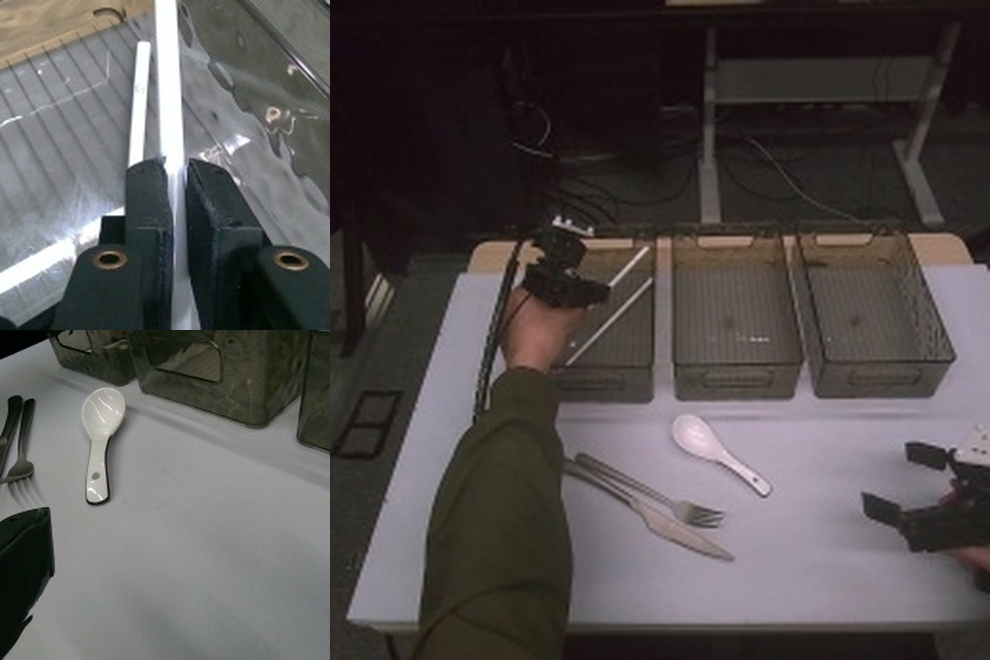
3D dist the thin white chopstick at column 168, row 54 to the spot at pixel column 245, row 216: 61 millimetres.
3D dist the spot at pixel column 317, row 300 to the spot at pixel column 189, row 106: 156 millimetres.
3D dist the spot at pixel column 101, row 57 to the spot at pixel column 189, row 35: 55 millimetres.
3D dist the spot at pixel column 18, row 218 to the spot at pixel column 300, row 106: 123 millimetres.
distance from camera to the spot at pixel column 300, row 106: 147 millimetres.
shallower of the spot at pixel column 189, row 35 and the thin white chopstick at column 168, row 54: The thin white chopstick at column 168, row 54.
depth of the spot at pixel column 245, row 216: 82 millimetres.
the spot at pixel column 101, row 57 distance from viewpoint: 218 millimetres.
